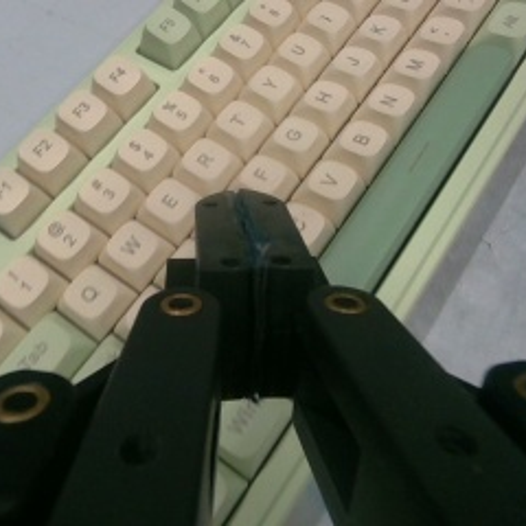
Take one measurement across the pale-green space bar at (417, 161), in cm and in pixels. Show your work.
Physical size ≈ 1.8 cm
Endpoints: (397, 148), (444, 180)
Size in the image = √((444 - 397)² + (180 - 148)²) = 57 px
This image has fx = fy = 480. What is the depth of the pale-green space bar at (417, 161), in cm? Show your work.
Distance = focal length · physical size / size in the image = 480 · 1.8 / 57 = 15.2 cm
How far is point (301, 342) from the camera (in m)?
0.08
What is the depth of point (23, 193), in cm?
15.1
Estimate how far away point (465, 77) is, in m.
0.16
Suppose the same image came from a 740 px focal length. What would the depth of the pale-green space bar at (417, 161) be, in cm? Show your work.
Distance = focal length · physical size / size in the image = 740 · 1.8 / 57 = 23.4 cm
